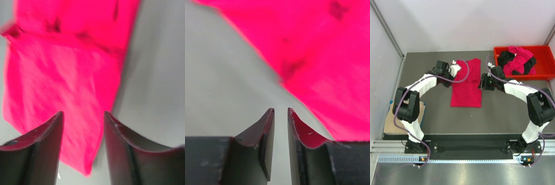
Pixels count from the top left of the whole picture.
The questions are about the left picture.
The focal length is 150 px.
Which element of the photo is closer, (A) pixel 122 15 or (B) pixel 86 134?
(A) pixel 122 15

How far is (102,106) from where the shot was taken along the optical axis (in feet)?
0.64

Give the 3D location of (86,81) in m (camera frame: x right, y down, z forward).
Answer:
(-0.008, -0.013, 0.192)

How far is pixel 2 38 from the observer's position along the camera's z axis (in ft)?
0.92

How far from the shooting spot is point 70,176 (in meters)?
0.27

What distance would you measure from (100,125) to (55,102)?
0.241 feet

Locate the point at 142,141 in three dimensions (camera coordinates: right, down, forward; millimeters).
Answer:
(26, 25, 77)

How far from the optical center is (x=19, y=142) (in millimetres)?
72

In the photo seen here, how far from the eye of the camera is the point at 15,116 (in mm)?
269

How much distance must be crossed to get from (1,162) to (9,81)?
25.3 centimetres

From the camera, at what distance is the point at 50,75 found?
0.713 ft

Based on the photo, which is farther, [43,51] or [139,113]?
[43,51]

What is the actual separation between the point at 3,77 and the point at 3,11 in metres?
0.12

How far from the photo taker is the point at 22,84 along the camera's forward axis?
250 millimetres

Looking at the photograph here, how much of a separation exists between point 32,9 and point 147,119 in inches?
8.91

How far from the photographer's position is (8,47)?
25.8 cm

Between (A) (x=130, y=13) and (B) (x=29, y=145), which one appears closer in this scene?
(B) (x=29, y=145)
